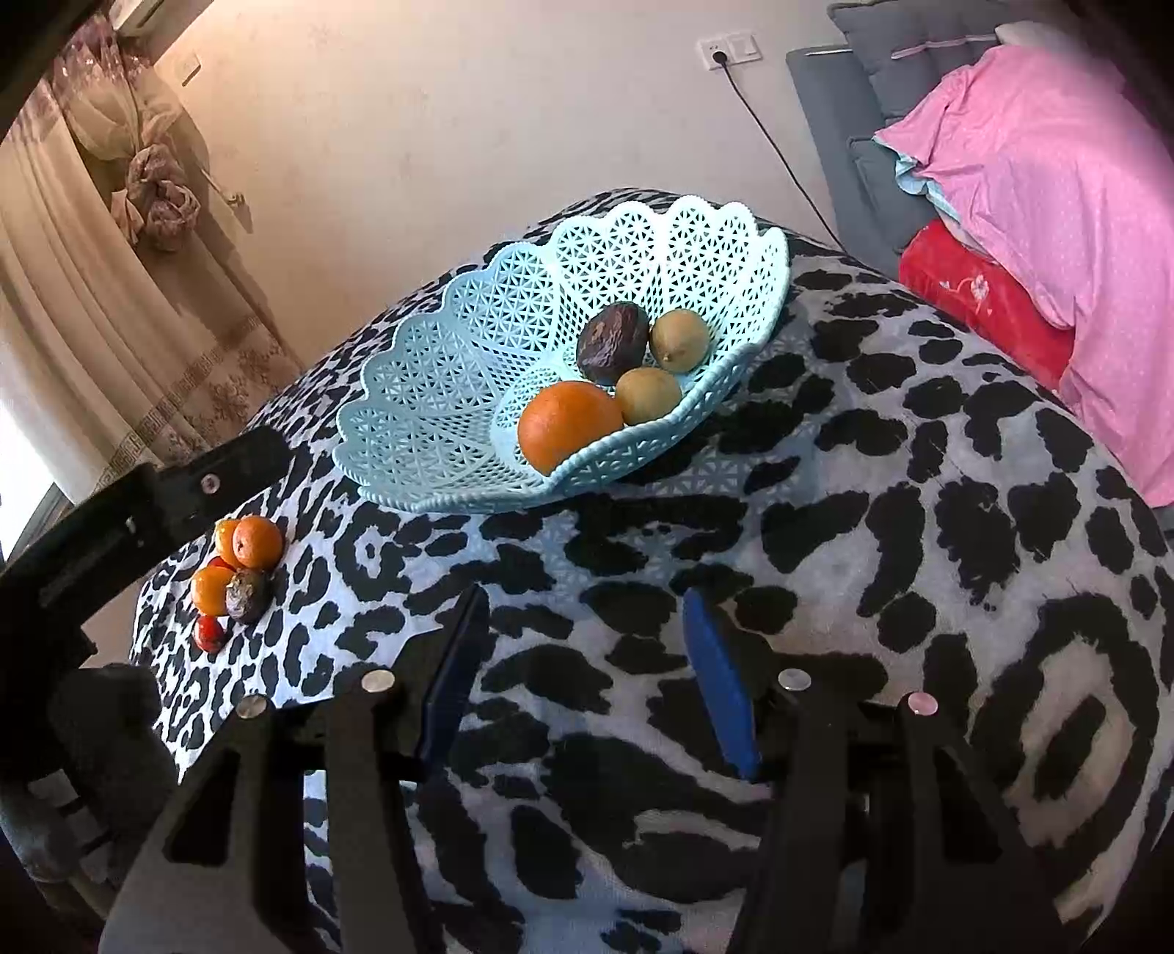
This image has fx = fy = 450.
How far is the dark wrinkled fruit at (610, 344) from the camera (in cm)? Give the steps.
True size ~ 3.8 cm
Opposite edges: (578, 369), (647, 318)
Size in the image = sqrt((647 - 578)**2 + (369 - 318)**2) = 86 px
Depth = focal length * true size / size in the image = 450 * 3.8 / 86 = 19.9 cm
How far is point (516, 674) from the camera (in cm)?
13.8
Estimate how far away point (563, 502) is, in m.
0.180
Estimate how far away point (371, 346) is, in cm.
46.2
